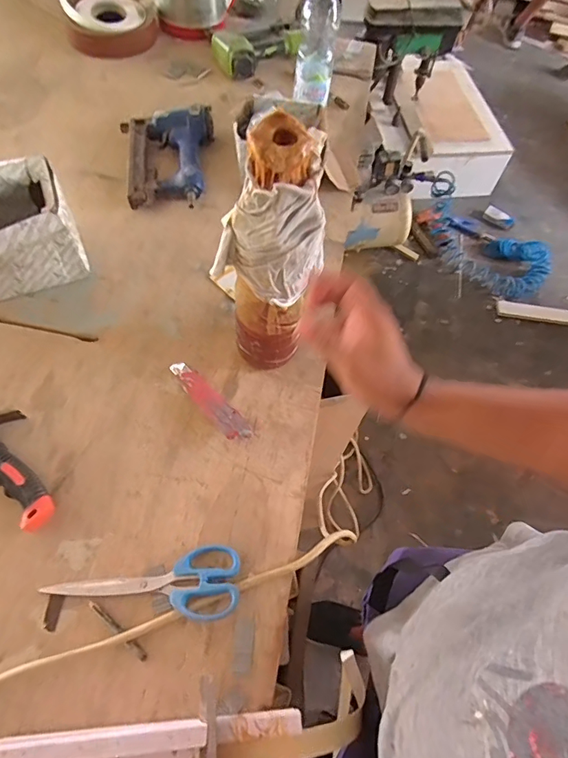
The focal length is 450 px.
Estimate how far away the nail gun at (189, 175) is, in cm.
77.5
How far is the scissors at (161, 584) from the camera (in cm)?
47.2
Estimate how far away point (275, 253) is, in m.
0.446
